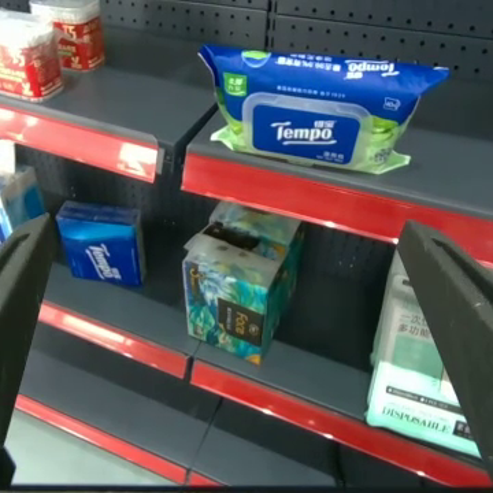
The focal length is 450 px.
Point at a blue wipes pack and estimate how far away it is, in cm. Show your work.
Position in the image: (321, 102)
Edge pixels: (314, 165), (324, 55)
Apparent span = √((324 − 314)² + (165 − 55)²) = 110 px
Physical span ≈ 9.4 cm
Distance from the camera = focal length × physical span / apparent span = 450 × 9.4 / 110 = 38.5 cm
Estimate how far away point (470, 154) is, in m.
0.438
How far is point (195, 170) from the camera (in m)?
0.442
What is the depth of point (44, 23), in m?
0.482
